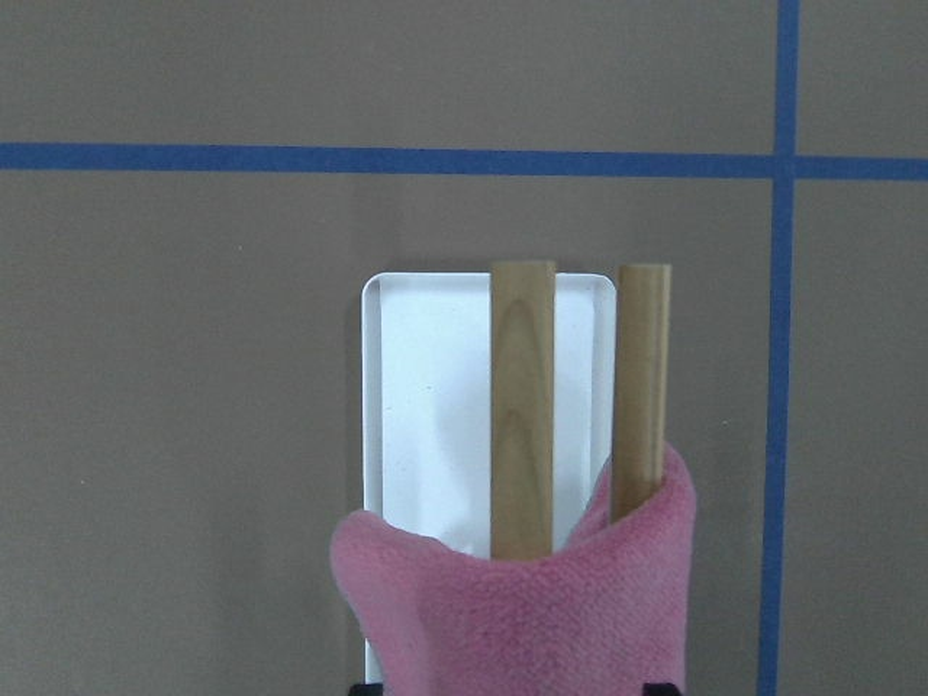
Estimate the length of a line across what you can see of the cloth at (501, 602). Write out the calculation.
Physical size ≈ 8.9 cm
Endpoints: (365, 632), (690, 563)
Size in pixels = √((690 - 365)² + (632 - 563)²) = 332 px
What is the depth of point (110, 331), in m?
0.264
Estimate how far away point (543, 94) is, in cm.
28.0
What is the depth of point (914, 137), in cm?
30.5
